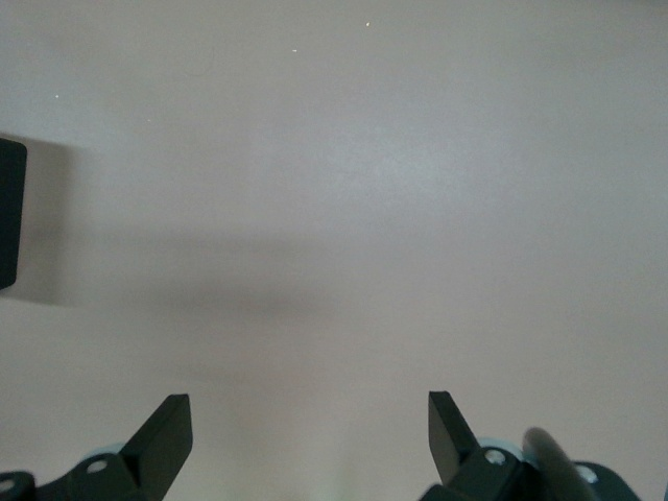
Distance from the surface at (174, 457) to the surface at (493, 484), in metres? Answer in JSON.
=> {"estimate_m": 0.104}
Distance from the surface at (328, 184) to the surface at (413, 142), in metres? Answer in JSON.
=> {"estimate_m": 0.144}
Distance from the surface at (77, 421) to the surface at (259, 252), in metres? Answer in JSON.
=> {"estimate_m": 0.419}
How far away from the viewer does the surface at (328, 184) sit, in metres? Answer in JSON.
=> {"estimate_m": 0.616}
Compute the depth of the surface at (413, 142) in camera coordinates. Measure in metres. Answer in JSON.
=> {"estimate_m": 0.609}
distance camera the surface at (541, 426)
Measure in metres. Answer in JSON.
=> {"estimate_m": 0.683}
In this image, is the surface at (493, 484) over 0.073 m away from the camera? Answer in JSON.
=> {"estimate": true}
At what distance from the camera does the surface at (259, 252) appear, in metres? Answer in JSON.
=> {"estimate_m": 0.629}
